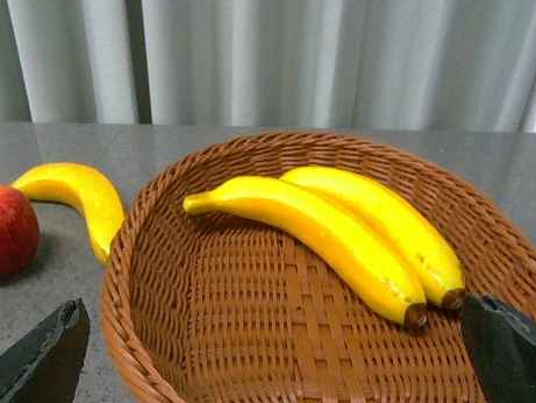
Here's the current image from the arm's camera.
What's the approach-axis offset to the wicker basket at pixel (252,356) from the fingertips?
Options: 253 mm | 117 mm | 547 mm | 1180 mm
117 mm

In the gripper's frame of reference, is the wicker basket up or down from the jaws' axis, and how much?
Options: down 146 mm | up 146 mm
down 146 mm

Lateral offset direction of the banana at pixel (337,237) relative to the TCP: left or right?
Options: right | left
right

How far must the jaws travel forward to reach the level of the banana at pixel (337,237)?
Options: 93 mm | 197 mm
197 mm

